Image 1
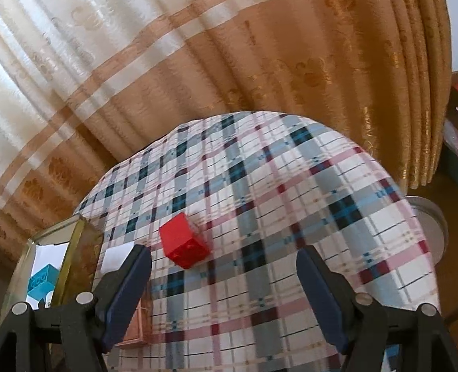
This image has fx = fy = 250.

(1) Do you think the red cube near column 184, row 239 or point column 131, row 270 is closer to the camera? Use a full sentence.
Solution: In this photo, of the red cube near column 184, row 239 and point column 131, row 270, the one closer to the camera is point column 131, row 270.
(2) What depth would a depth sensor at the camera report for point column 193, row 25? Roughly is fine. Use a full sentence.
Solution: Measured from the camera, point column 193, row 25 is 36 centimetres away.
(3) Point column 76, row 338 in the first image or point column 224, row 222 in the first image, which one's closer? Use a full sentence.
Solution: Point column 224, row 222 in the first image and point column 76, row 338 in the first image differ in depth, and the closer of them is point column 76, row 338 in the first image.
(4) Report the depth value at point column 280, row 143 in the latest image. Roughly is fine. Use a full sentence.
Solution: The camera is separated from point column 280, row 143 in the latest image by 26 centimetres.
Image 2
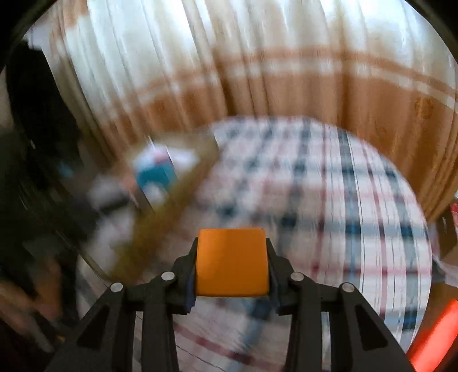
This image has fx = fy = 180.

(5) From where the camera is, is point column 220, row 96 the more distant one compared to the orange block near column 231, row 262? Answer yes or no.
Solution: yes
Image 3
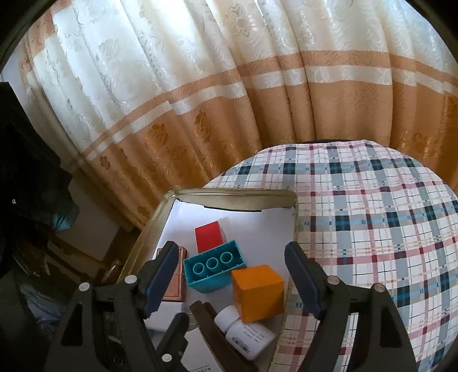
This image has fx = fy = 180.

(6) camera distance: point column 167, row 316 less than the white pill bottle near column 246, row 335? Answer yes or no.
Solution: no
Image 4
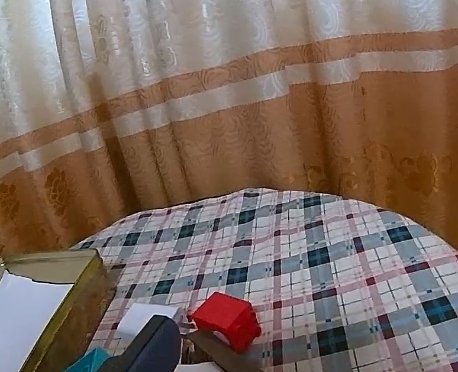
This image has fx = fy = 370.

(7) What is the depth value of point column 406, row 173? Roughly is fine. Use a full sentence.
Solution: Along the camera's viewing axis, point column 406, row 173 is 59 centimetres out.
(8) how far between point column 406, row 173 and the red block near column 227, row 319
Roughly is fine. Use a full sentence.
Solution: The Euclidean distance from point column 406, row 173 to the red block near column 227, row 319 measures 47 centimetres.
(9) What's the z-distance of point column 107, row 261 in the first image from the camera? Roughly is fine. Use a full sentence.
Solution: Relative to the camera, point column 107, row 261 in the first image sits at a depth of 25 centimetres.
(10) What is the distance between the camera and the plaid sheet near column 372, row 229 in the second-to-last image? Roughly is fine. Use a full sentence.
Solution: Seen from the camera, the plaid sheet near column 372, row 229 in the second-to-last image lies at a depth of 17 centimetres.
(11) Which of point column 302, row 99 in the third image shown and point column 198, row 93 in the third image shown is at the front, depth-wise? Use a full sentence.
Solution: In the comparison between point column 302, row 99 in the third image shown and point column 198, row 93 in the third image shown, the closer to the camera is point column 302, row 99 in the third image shown.
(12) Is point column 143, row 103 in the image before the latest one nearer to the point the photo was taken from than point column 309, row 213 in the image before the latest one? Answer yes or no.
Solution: no
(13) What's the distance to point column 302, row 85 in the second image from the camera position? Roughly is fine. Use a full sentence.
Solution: Relative to the camera, point column 302, row 85 in the second image sits at a depth of 34 centimetres.
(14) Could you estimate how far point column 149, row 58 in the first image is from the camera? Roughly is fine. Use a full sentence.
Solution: In camera coordinates, point column 149, row 58 in the first image has a depth of 37 centimetres.
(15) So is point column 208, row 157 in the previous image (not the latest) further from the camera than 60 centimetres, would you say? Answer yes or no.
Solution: no
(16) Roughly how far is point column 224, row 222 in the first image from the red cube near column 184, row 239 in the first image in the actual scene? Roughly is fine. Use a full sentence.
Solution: The distance from point column 224, row 222 in the first image to the red cube near column 184, row 239 in the first image is 5 centimetres.
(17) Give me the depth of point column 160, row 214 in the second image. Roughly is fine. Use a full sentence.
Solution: From the lens, point column 160, row 214 in the second image is about 21 centimetres away.
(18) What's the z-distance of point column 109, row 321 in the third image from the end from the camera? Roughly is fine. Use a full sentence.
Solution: The range from the camera to point column 109, row 321 in the third image from the end is 4 centimetres.
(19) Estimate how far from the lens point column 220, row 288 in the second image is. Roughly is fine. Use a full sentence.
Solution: The range from the camera to point column 220, row 288 in the second image is 8 centimetres.
